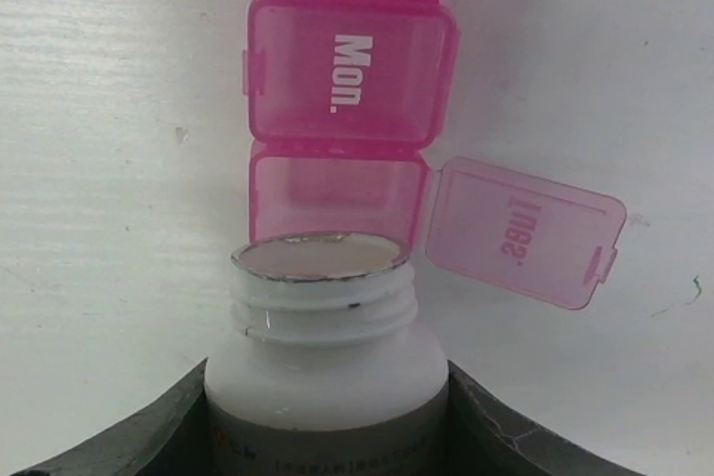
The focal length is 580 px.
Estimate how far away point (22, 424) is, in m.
0.19
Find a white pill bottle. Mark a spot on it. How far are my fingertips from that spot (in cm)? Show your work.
Where the fingertips would meet: at (332, 370), depth ≈ 14.9 cm
White pill bottle: at (328, 377), depth ≈ 9.9 cm
Forward = object depth − fingertip depth = 9.9 − 14.9 = -5.0 cm
Right of the fingertips ≈ 0.0 cm
Down from the fingertips ≈ -0.4 cm
Straight-line distance = √(forward² + right² + down²) = √((-5.0)² + 0.0² + (-0.4)²) = 5.0 cm
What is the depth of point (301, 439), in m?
0.10
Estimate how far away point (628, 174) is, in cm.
15.1
